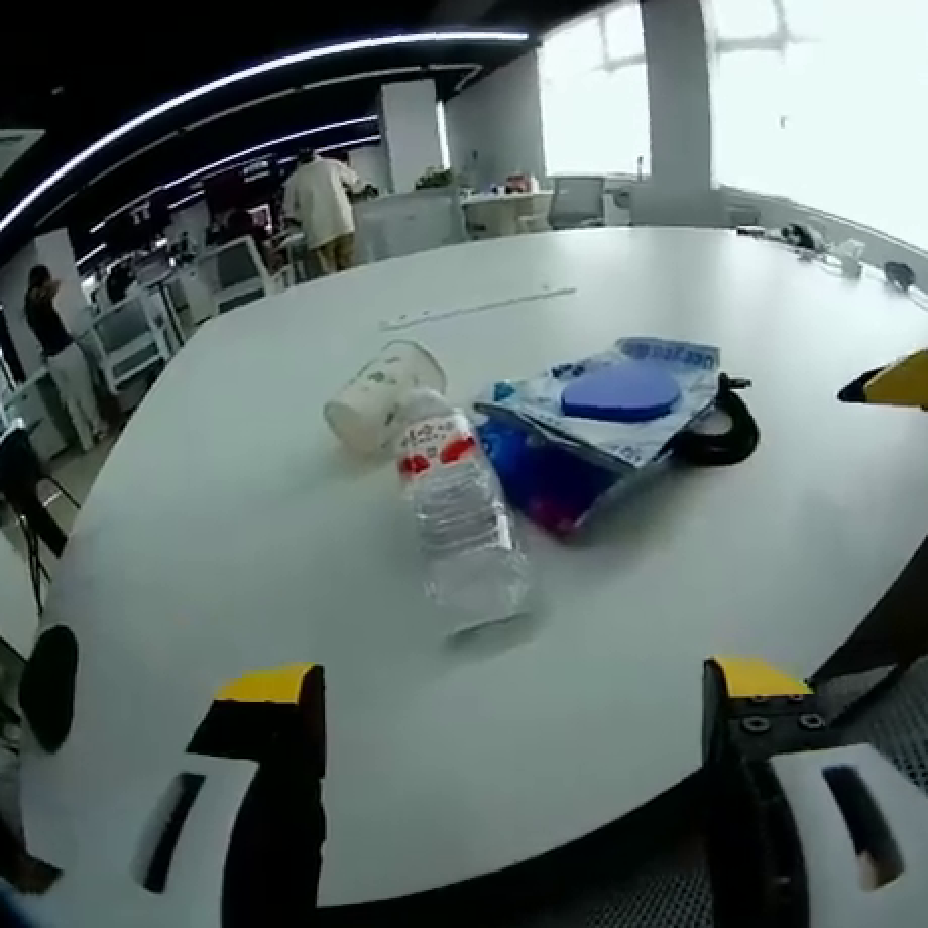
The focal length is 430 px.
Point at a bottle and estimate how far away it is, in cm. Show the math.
Pixel: (481, 584)
Edges: (415, 516), (501, 493)
Apparent size = √((501 - 415)² + (516 - 493)²) = 89 px
Real size ≈ 4.4 cm
Depth = focal length × real size / apparent size = 430 × 4.4 / 89 = 21.3 cm
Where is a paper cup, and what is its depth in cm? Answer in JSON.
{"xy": [364, 408], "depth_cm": 29.4}
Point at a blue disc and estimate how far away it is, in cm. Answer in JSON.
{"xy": [632, 392], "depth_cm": 28.4}
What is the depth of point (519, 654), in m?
0.195
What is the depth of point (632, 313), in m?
0.523
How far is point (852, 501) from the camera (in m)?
0.244
